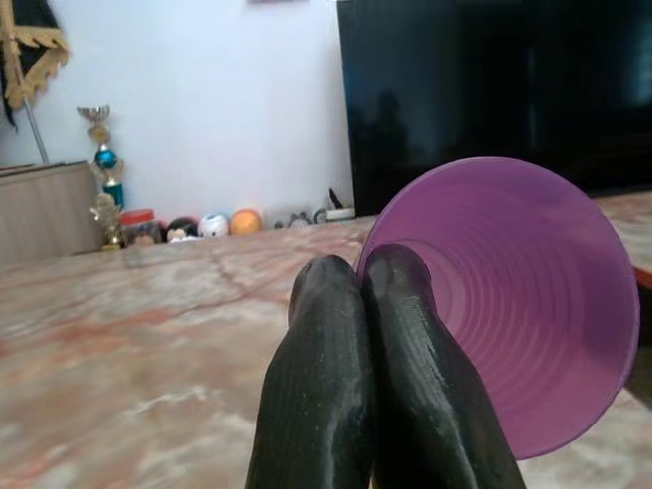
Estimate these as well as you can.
Roughly how far is the spot at (36, 338) from the purple cup seen at (529, 305) in the actual scene? Use a full sentence.
Answer: Between the spot at (36, 338) and the purple cup seen at (529, 305), the distance is 533 mm.
Quick one: depth of the purple cup seen at (529, 305)? Use a full sentence.
Answer: The purple cup seen at (529, 305) appears at a camera distance of 138 mm.
Work out how far the spot at (112, 183) is from the camera's viewpoint. Use a full sentence.
Answer: From the viewpoint of this photo, the spot at (112, 183) is 1352 mm away.
How far does the camera sit from the spot at (136, 302)? Use a full sentence.
Answer: Relative to the camera, the spot at (136, 302) sits at a depth of 548 mm.
What distance is the spot at (54, 188) from the camera at? Use a full sentence.
Answer: In camera coordinates, the spot at (54, 188) has a depth of 1167 mm.
i need the depth for the spot at (144, 322)
Use a full sentence.
Answer: Seen from the camera, the spot at (144, 322) lies at a depth of 480 mm.
